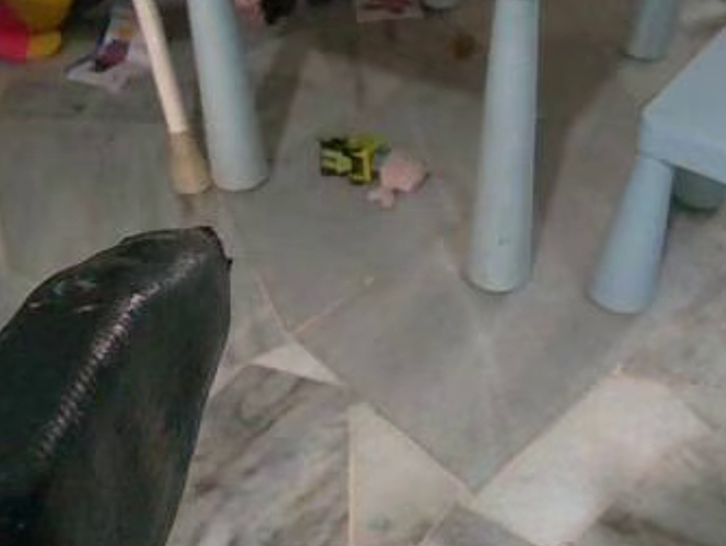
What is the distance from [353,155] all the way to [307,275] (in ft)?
0.669

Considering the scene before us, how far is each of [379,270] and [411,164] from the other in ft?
0.649

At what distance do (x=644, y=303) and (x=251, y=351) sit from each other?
47.9 centimetres

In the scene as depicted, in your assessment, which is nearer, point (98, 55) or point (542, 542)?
point (542, 542)

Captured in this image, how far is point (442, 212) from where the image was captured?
123.7cm

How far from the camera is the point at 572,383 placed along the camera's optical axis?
3.306 feet

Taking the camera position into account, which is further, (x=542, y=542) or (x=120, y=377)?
(x=542, y=542)

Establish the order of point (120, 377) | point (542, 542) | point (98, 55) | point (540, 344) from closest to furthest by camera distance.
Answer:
point (120, 377), point (542, 542), point (540, 344), point (98, 55)

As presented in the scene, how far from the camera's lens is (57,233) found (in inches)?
48.79

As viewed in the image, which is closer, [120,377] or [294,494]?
[120,377]

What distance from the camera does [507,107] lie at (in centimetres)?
94.7

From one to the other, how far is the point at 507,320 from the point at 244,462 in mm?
352

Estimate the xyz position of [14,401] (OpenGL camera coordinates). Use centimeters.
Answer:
(-2.5, -0.9, -6.7)

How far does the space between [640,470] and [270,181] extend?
66.3 cm

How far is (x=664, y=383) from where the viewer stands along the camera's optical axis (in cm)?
100.0

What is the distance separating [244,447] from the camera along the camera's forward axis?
97.8 centimetres

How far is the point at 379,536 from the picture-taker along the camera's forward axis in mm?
897

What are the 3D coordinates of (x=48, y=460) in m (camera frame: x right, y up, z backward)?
(-0.022, -0.013, -0.064)

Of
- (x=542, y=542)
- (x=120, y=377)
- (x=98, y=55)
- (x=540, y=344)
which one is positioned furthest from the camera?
(x=98, y=55)

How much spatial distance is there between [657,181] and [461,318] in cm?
29.1

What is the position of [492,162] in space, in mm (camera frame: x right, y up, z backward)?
(147, 127, -999)

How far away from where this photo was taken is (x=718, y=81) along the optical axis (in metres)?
0.949

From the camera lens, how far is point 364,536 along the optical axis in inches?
35.35
